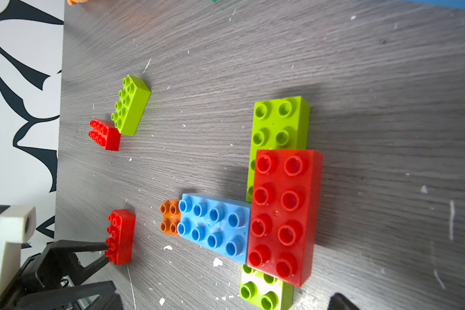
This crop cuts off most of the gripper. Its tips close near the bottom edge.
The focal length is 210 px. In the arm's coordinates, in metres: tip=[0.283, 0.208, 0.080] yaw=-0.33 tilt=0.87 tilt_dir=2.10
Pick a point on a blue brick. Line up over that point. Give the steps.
Blue brick: pixel (215, 230)
Spot straight below the gripper: (280, 275)
Error right in the picture ≈ -0.041 m
Error up in the picture ≈ 0.023 m
Picture right, in the arm's axes = (cos(yaw), sin(yaw)) = (cos(-0.33), sin(-0.33)) = (0.946, -0.324)
Picture up, in the arm's axes = (-sin(yaw), cos(yaw)) = (0.324, 0.946)
Move = error right × picture right + error up × picture up = -0.041 × (0.946, -0.324) + 0.023 × (0.324, 0.946) = (-0.031, 0.035) m
New position = tip + move = (0.283, 0.208) + (-0.031, 0.035) = (0.252, 0.243) m
Length of the move = √((-0.031)² + 0.035²) = 0.047 m
Lined up to begin with (within 0.02 m)? 0.047 ≥ 0.02, so no
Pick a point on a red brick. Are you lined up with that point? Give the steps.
Red brick: pixel (284, 214)
Spot straight below the gripper: (280, 275)
Error right in the picture ≈ 0.011 m
Error up in the picture ≈ 0.036 m
Picture right, in the arm's axes = (cos(yaw), sin(yaw)) = (cos(-0.33), sin(-0.33)) = (0.946, -0.324)
Picture up, in the arm's axes = (-sin(yaw), cos(yaw)) = (0.324, 0.946)
Move = error right × picture right + error up × picture up = 0.011 × (0.946, -0.324) + 0.036 × (0.324, 0.946) = (0.022, 0.030) m
New position = tip + move = (0.283, 0.208) + (0.022, 0.030) = (0.305, 0.238) m
Length of the move = √(0.022² + 0.030²) = 0.037 m
Lined up (within 0.02 m)? 0.037 ≥ 0.02, so no
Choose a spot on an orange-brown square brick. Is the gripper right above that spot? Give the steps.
Orange-brown square brick: pixel (170, 222)
Spot straight below the gripper: (280, 275)
Error right in the picture ≈ -0.117 m
Error up in the picture ≈ 0.020 m
Picture right, in the arm's axes = (cos(yaw), sin(yaw)) = (cos(-0.33), sin(-0.33)) = (0.946, -0.324)
Picture up, in the arm's axes = (-sin(yaw), cos(yaw)) = (0.324, 0.946)
Move = error right × picture right + error up × picture up = -0.117 × (0.946, -0.324) + 0.020 × (0.324, 0.946) = (-0.104, 0.057) m
New position = tip + move = (0.283, 0.208) + (-0.104, 0.057) = (0.179, 0.265) m
Length of the move = √((-0.104)² + 0.057²) = 0.119 m
Lined up (within 0.02 m)? 0.119 ≥ 0.02, so no
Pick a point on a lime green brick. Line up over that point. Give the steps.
Lime green brick: pixel (281, 122)
Spot straight below the gripper: (280, 275)
Error right in the picture ≈ 0.002 m
Error up in the picture ≈ 0.086 m
Picture right, in the arm's axes = (cos(yaw), sin(yaw)) = (cos(-0.33), sin(-0.33)) = (0.946, -0.324)
Picture up, in the arm's axes = (-sin(yaw), cos(yaw)) = (0.324, 0.946)
Move = error right × picture right + error up × picture up = 0.002 × (0.946, -0.324) + 0.086 × (0.324, 0.946) = (0.030, 0.081) m
New position = tip + move = (0.283, 0.208) + (0.030, 0.081) = (0.313, 0.289) m
Length of the move = √(0.030² + 0.081²) = 0.086 m
Lined up to begin with (within 0.02 m)? 0.086 ≥ 0.02, so no
